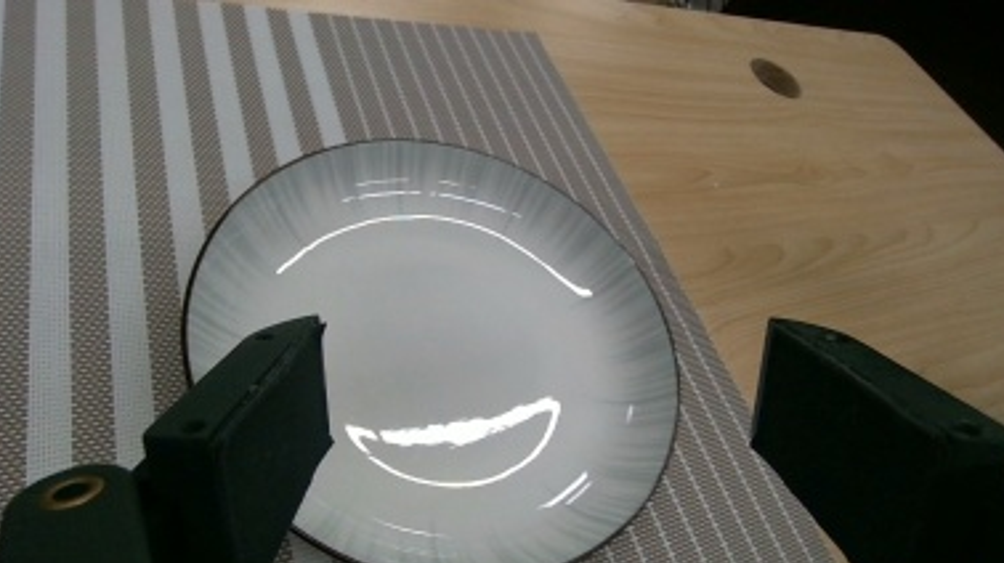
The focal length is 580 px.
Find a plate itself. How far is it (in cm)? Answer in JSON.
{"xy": [500, 359], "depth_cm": 23.8}
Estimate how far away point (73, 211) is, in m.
0.21
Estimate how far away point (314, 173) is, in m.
0.22
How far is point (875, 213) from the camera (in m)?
0.41
